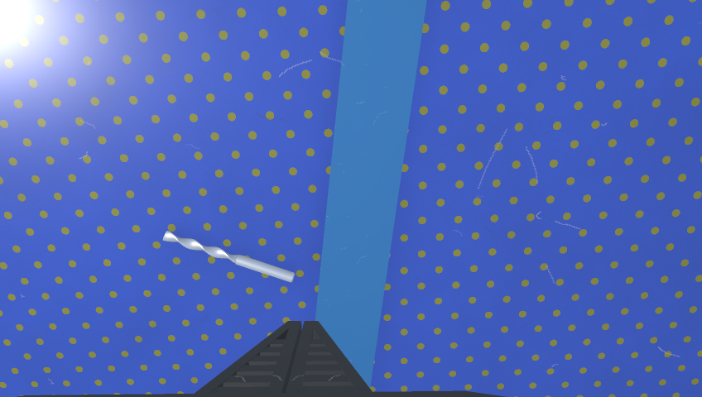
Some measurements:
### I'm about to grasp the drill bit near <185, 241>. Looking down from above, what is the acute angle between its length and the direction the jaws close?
About 20 deg.

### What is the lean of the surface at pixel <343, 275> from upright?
About 90 deg.

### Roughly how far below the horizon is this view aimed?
About 75 deg.

